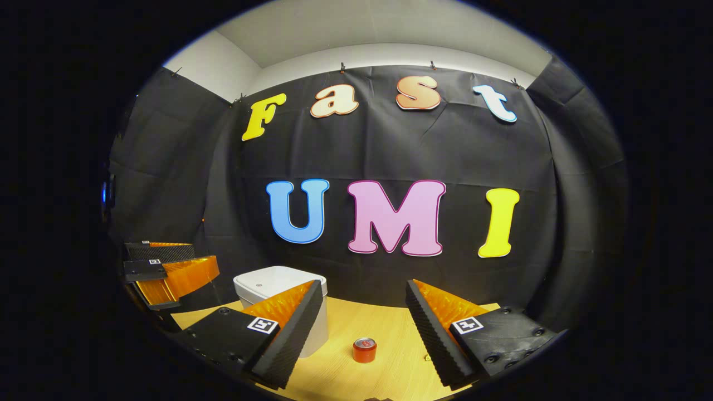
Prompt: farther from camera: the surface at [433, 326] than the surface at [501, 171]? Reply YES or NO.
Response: NO

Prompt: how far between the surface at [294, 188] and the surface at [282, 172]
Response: about 10.1 centimeters

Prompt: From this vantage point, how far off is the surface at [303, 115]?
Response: about 72.9 centimeters

